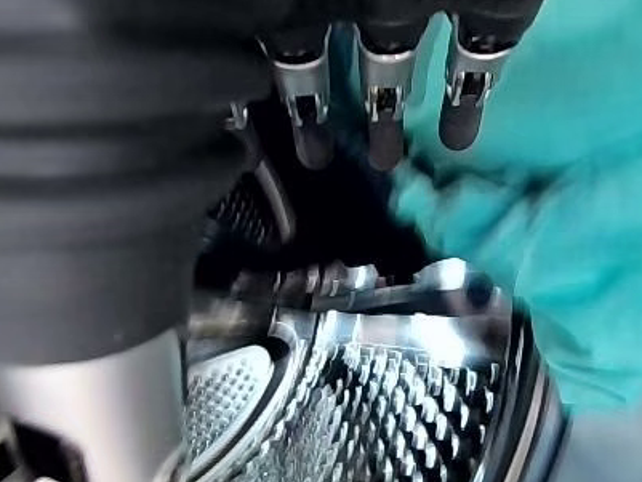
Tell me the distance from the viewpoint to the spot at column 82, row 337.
~6.5 cm
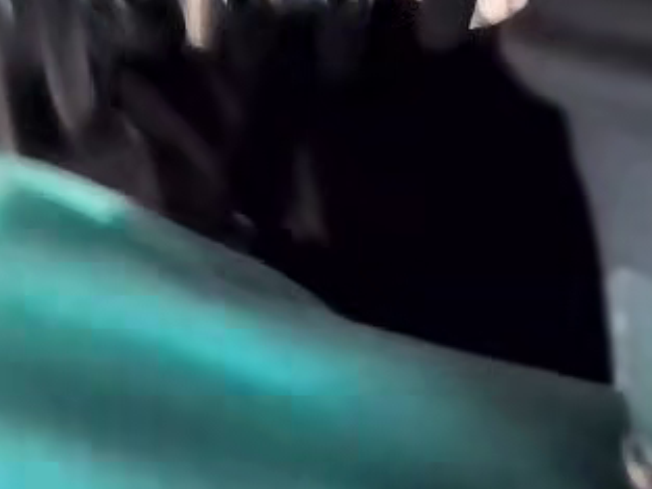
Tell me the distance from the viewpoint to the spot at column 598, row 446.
~8.1 cm
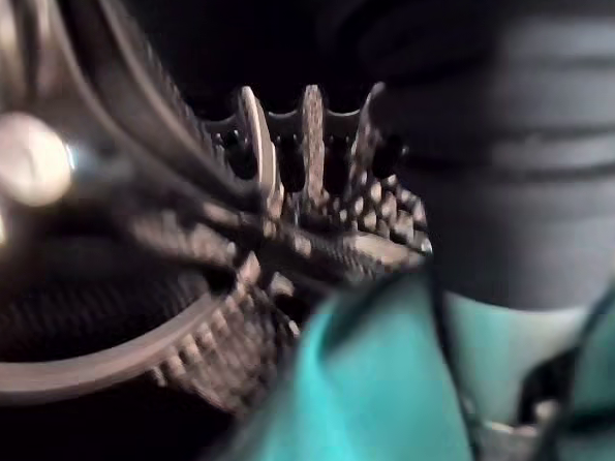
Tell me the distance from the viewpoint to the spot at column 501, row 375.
~6.5 cm
